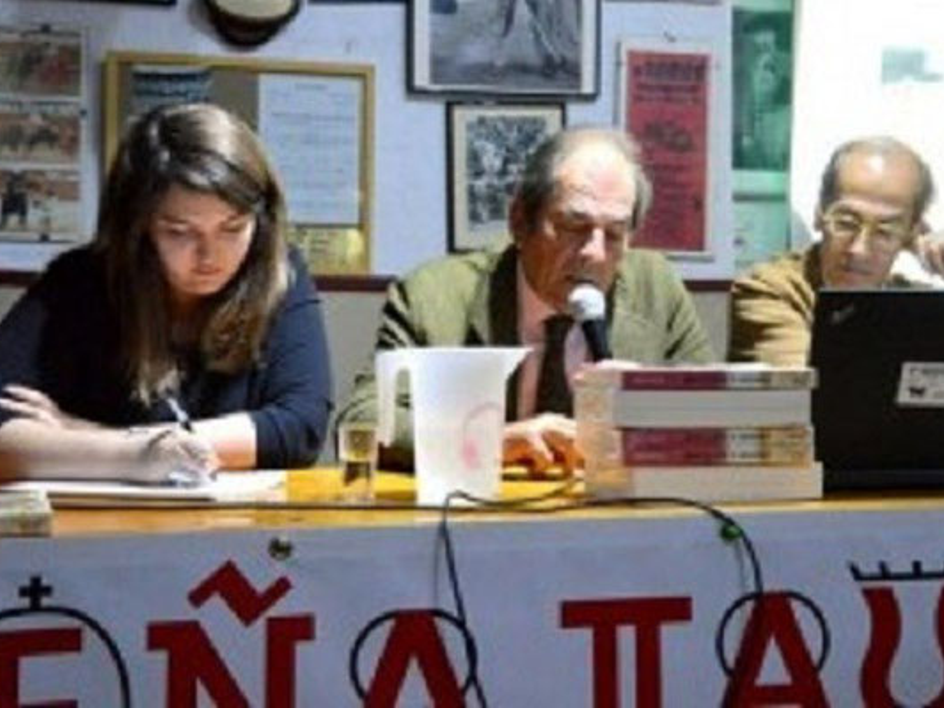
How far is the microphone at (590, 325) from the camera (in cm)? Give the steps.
Opposite edges: (585, 282), (592, 361)
Real span parallel to the image plane ≈ 9.2 cm
Span in the image = √((592 − 585)² + (361 − 282)²) = 79 px
Focal length ≈ 1710 px
Depth = focal length × real span / span in the image = 1710 × 9.2 / 79 = 199.1 cm
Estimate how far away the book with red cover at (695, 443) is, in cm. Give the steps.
Opposite edges: (605, 447), (814, 445)
Real span parallel to the image plane ≈ 20.7 cm
Span in the image = √((814 − 605)² + (447 − 445)²) = 209 px
Depth = focal length × real span / span in the image = 1710 × 20.7 / 209 = 169.4 cm
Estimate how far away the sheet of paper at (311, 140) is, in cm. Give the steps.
Opposite edges: (311, 76), (311, 225)
Real span parallel to the image plane ≈ 26.0 cm
Span in the image = 225 − 76 = 149 px
Depth = focal length × real span / span in the image = 1710 × 26.0 / 149 = 298.4 cm
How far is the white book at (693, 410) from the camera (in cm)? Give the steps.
Opposite edges: (576, 407), (810, 409)
Real span parallel to the image plane ≈ 23.4 cm
Span in the image = √((810 − 576)² + (409 − 407)²) = 234 px
Depth = focal length × real span / span in the image = 1710 × 23.4 / 234 = 171.0 cm
